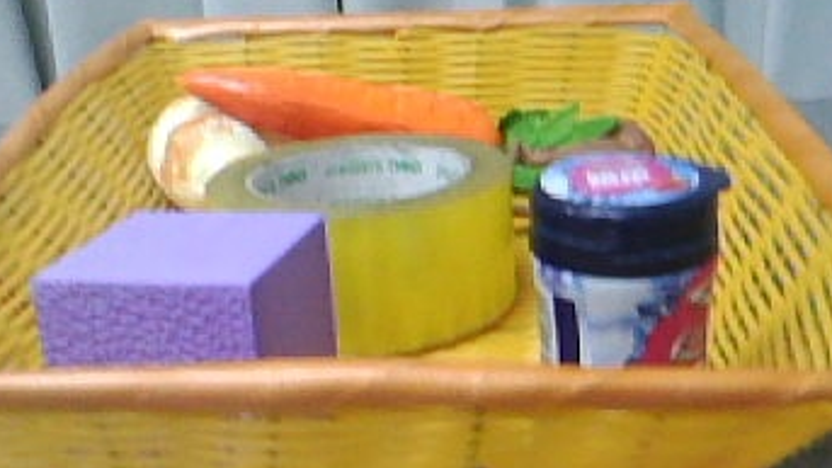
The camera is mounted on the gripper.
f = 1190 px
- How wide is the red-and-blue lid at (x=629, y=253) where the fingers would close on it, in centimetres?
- 4.4cm, roughly.
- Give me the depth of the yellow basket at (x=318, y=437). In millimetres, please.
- Estimated at 262mm.
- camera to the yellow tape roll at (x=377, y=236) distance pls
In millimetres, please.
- 381mm from the camera.
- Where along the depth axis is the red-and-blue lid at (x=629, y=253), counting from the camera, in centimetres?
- It's about 28.2cm away.
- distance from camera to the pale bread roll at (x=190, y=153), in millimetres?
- Somewhere near 500mm.
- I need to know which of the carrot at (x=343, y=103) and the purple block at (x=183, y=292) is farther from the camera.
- The farther one is the carrot.
